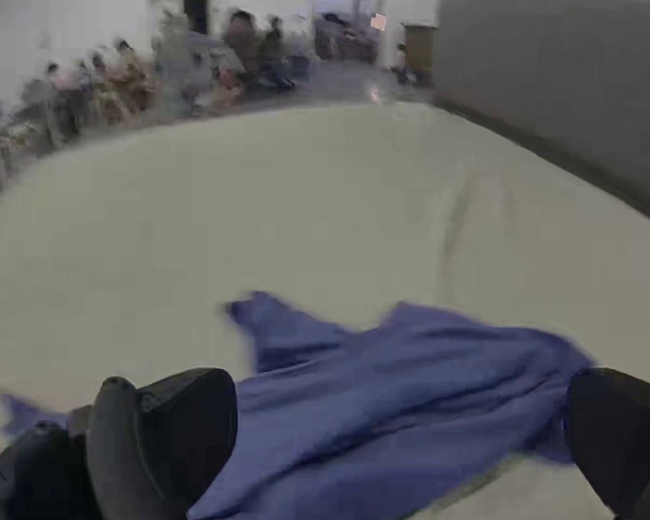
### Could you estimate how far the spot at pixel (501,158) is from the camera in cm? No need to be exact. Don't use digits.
Sixty-four centimetres.

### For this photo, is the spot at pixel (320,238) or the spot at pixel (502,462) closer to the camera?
The spot at pixel (502,462).

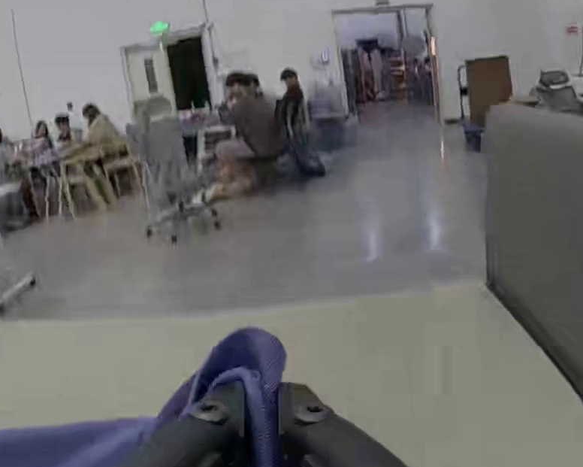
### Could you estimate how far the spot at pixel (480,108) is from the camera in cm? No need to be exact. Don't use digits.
Four hundred seventy-nine centimetres.

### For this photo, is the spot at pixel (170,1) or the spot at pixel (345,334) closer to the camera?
The spot at pixel (345,334).

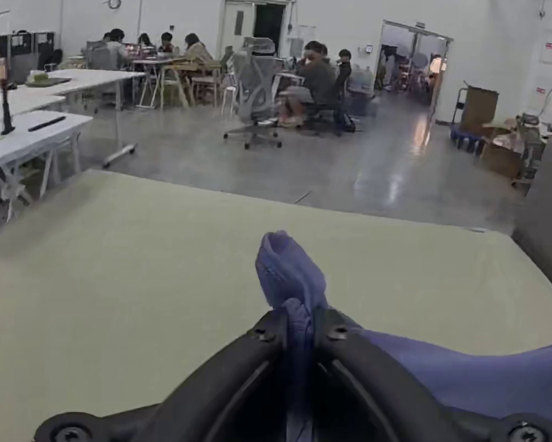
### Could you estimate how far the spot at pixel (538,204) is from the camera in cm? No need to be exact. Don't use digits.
Ninety-nine centimetres.

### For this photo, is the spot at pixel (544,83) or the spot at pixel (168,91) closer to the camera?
The spot at pixel (168,91).

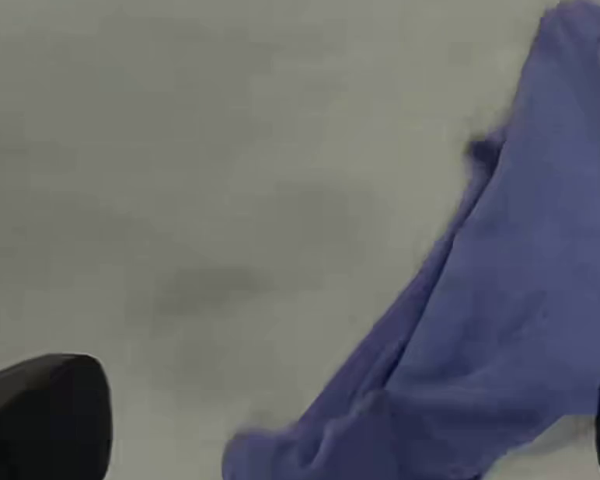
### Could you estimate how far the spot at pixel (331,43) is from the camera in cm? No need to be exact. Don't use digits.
Thirty-one centimetres.

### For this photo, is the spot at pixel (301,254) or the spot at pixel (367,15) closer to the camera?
The spot at pixel (301,254).

